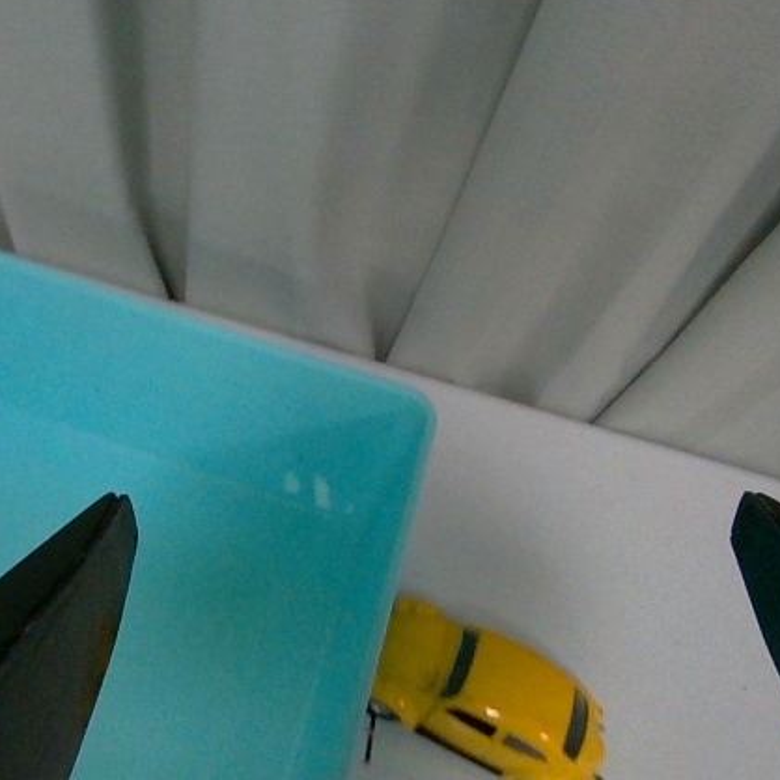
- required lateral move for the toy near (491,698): right
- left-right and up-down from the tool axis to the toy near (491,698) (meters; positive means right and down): 0.04, 0.19
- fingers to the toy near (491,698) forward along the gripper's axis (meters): 0.10
